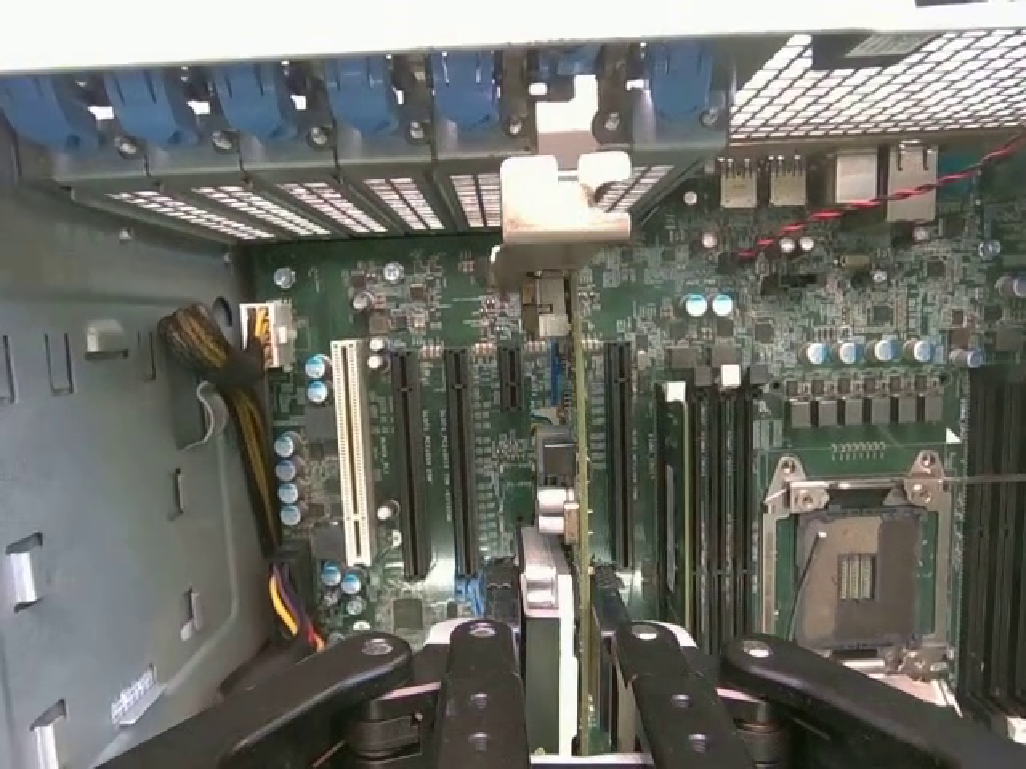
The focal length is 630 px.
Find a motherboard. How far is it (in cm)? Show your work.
Pixel: (778, 412)
Endpoints: (274, 426), (998, 422)
Apparent size = √((998 − 274)² + (426 − 422)²) = 724 px
Actual size ≈ 28.5 cm
Depth = focal length × actual size ÷ apparent size = 630 × 28.5 ÷ 724 = 24.8 cm
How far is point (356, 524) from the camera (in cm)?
23.8
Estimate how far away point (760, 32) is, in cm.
9.0
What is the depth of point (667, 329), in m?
0.243
